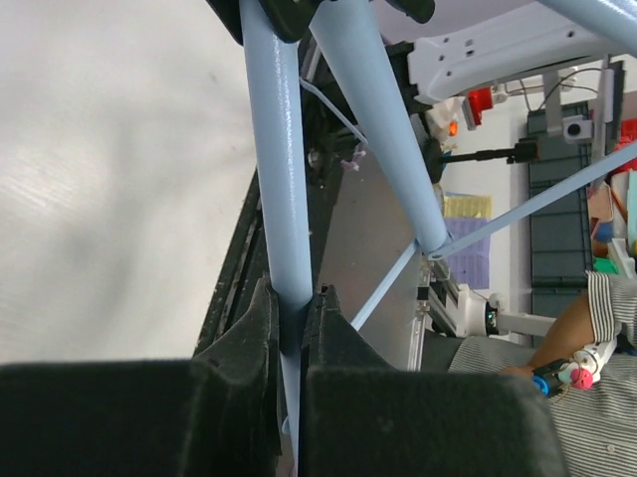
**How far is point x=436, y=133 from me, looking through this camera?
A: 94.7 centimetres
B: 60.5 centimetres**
A

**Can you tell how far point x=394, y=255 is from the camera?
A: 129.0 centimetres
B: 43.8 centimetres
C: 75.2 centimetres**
C

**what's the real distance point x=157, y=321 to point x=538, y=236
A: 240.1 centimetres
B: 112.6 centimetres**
A

